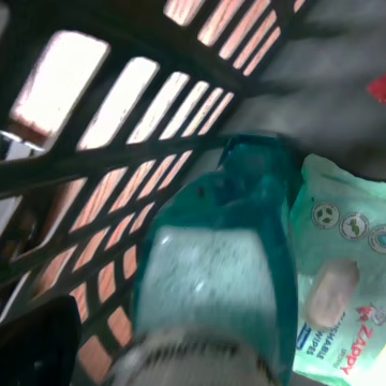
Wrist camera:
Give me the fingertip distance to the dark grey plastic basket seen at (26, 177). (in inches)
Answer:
2.4
